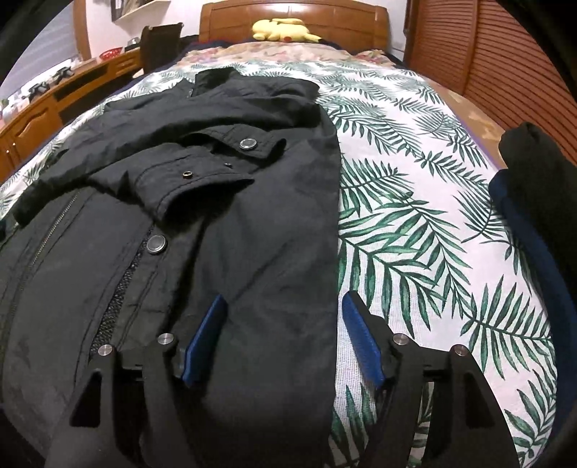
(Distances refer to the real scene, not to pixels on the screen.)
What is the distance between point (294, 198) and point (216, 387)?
0.385ft

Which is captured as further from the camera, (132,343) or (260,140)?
(260,140)

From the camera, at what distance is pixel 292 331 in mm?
99

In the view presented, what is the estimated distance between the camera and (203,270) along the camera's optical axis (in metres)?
0.121

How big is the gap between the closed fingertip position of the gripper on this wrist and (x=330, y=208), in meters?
0.064

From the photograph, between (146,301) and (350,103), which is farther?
(350,103)

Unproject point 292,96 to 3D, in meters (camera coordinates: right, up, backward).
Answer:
(0.012, 0.158, -0.211)

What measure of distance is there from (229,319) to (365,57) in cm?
155.6

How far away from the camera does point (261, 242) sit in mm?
125

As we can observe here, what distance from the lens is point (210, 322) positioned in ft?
0.293

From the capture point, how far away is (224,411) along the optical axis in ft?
0.231

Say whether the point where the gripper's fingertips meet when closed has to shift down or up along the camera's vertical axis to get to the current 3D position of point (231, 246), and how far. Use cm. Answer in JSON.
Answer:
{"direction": "up", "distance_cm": 3.2}

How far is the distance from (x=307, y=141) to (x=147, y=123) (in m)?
0.179

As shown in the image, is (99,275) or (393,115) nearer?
(99,275)

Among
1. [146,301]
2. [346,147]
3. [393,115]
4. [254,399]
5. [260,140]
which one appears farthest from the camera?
[393,115]

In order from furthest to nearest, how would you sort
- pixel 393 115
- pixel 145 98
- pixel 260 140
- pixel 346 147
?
pixel 145 98 > pixel 393 115 > pixel 346 147 > pixel 260 140

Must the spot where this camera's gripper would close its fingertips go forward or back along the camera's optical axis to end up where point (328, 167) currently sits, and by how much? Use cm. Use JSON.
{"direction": "forward", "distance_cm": 3.2}

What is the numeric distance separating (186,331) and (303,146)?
163mm

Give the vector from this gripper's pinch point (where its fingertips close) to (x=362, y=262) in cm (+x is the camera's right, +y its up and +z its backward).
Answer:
(5.0, 2.2, -0.4)

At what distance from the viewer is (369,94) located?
34.6 centimetres

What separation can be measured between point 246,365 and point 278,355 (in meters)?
0.015

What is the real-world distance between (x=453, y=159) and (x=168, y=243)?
1.073 feet

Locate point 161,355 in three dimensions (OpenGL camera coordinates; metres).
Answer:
(-0.042, -0.041, -0.062)

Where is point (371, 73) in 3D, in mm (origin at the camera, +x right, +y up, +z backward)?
(251, 464, -455)

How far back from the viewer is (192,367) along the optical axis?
0.208 feet

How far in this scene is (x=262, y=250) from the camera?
0.123 metres

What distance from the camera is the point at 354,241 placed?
0.472 ft
